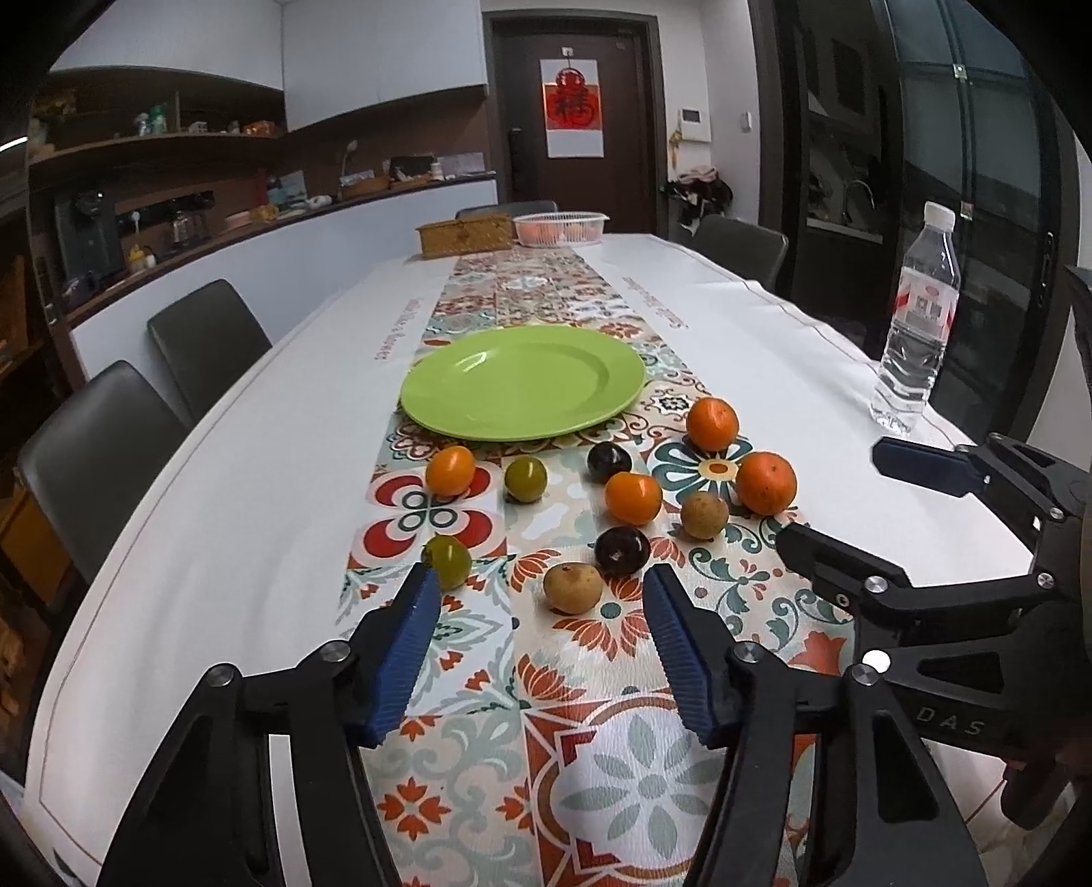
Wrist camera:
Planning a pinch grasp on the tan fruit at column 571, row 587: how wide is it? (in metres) Best guess: 0.029 m.
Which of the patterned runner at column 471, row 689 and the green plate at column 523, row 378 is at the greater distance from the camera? The more distant is the green plate.
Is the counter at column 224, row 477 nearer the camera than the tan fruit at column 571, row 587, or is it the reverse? The tan fruit is in front.
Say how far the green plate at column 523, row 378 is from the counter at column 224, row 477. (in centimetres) Just about 30.4 cm.
